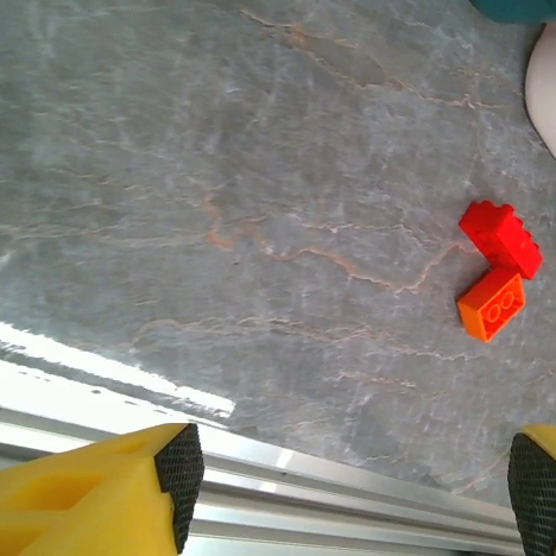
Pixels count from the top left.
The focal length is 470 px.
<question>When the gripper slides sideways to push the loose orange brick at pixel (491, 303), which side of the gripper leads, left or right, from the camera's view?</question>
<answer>Right</answer>
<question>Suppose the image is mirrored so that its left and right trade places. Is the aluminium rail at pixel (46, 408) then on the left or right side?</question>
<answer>Right</answer>
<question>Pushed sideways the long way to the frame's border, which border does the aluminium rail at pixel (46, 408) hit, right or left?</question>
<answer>Right</answer>
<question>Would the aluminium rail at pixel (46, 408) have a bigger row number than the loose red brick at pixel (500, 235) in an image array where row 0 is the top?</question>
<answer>Yes</answer>
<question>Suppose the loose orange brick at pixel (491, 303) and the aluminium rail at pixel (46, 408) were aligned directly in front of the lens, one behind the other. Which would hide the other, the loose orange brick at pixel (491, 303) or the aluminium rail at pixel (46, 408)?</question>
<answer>The aluminium rail</answer>
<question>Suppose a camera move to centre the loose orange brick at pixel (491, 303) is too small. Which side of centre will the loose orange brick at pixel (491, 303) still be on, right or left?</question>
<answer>Right</answer>
